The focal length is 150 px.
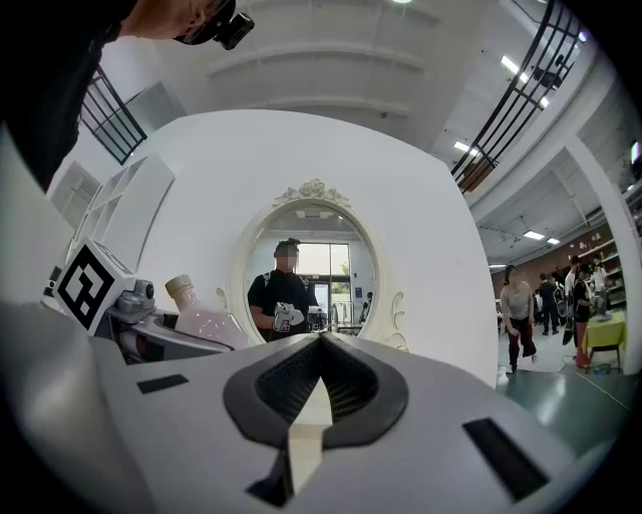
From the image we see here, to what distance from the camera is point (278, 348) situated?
3.09 inches

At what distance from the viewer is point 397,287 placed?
453 millimetres

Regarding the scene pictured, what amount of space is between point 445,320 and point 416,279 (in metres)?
0.192

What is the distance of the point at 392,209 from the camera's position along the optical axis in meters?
0.564

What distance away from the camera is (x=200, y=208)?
21.31 inches

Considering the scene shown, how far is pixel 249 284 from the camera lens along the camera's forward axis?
0.480 meters

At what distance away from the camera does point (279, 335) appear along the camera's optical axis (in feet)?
1.445

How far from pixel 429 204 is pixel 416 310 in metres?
0.500

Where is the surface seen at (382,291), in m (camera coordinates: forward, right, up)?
(0.445, 0.193, -0.105)

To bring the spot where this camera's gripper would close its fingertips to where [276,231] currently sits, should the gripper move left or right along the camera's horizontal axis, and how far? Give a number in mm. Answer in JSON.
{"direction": "left", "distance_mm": 159}

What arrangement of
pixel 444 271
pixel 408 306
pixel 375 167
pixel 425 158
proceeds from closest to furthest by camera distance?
1. pixel 408 306
2. pixel 444 271
3. pixel 375 167
4. pixel 425 158

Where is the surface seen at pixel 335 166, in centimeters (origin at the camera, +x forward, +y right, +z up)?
(63.9, 6.9, 42.6)

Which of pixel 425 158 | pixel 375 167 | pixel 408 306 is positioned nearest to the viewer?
pixel 408 306

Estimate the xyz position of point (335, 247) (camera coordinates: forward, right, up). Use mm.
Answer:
(550, 55, 38)

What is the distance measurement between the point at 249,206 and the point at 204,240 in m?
0.222

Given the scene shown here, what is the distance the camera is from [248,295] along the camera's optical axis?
468mm

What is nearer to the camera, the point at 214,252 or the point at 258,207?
the point at 214,252

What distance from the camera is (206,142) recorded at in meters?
0.725

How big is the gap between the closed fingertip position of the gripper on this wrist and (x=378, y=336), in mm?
392

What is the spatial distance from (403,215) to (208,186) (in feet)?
2.910

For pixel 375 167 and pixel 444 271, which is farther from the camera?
pixel 375 167

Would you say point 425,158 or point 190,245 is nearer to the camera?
point 190,245

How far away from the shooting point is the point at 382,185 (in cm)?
61.2

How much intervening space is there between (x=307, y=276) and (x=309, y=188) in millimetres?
339

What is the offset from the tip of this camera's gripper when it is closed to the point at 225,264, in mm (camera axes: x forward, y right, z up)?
(370, -324, 30)

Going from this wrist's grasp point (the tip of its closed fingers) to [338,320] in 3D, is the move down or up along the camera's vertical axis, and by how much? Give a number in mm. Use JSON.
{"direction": "down", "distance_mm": 147}

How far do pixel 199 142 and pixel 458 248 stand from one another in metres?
1.653
